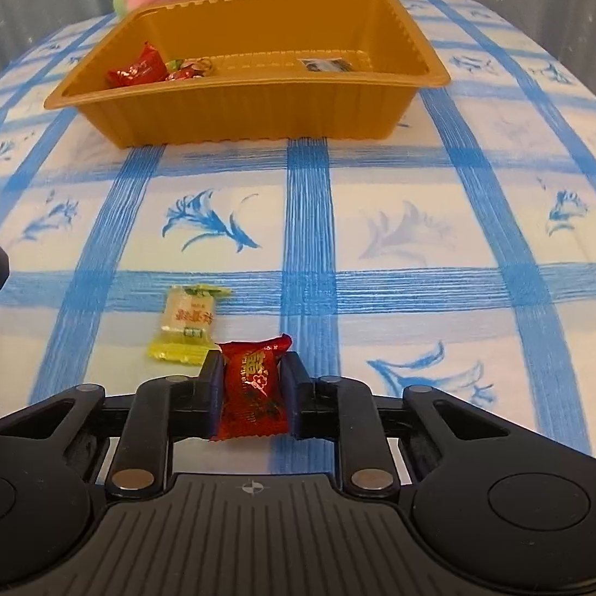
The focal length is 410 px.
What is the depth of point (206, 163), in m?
0.275
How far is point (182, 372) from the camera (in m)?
0.177
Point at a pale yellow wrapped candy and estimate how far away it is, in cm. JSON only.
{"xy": [188, 323], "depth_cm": 18.0}
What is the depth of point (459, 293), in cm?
18.4
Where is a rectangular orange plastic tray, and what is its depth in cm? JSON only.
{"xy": [253, 116], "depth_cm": 26.0}
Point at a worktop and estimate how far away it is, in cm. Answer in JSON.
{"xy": [417, 225], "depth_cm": 21.6}
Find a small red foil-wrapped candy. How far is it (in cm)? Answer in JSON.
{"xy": [253, 394], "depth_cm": 13.0}
